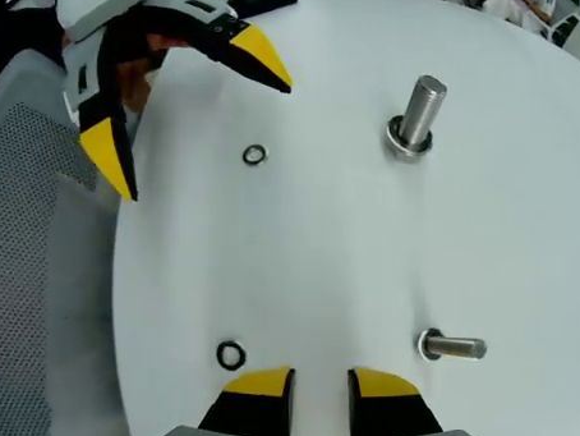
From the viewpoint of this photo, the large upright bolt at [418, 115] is 15 cm away.
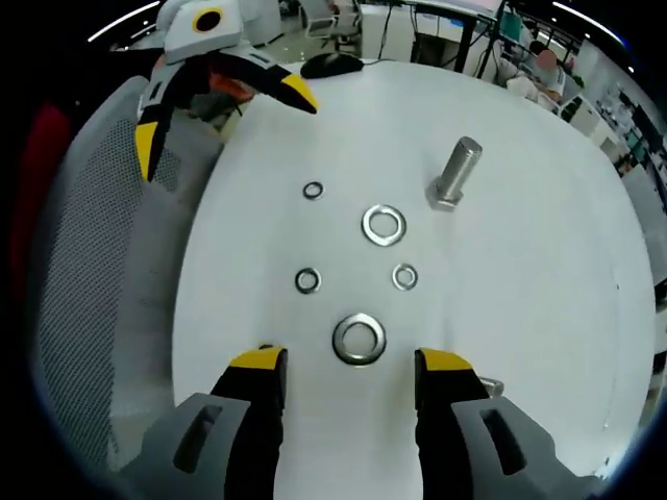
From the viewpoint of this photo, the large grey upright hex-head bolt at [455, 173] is 14 cm away.
